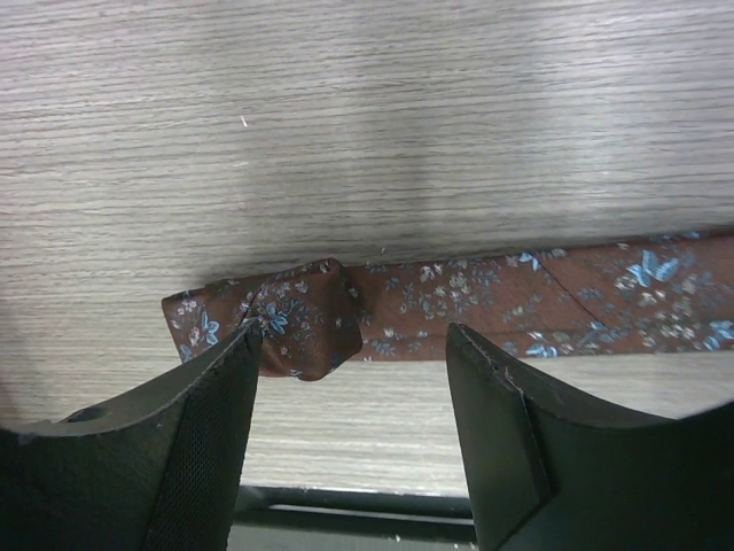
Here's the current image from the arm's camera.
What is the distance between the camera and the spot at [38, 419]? 230 millimetres.
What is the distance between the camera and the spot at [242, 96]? 160 millimetres.
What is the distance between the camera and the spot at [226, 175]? 171 millimetres.
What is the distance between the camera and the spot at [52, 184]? 182 millimetres.
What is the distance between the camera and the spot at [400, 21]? 145 millimetres.
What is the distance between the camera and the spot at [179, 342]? 166 millimetres.
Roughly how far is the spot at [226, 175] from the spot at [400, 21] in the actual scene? 82 millimetres.
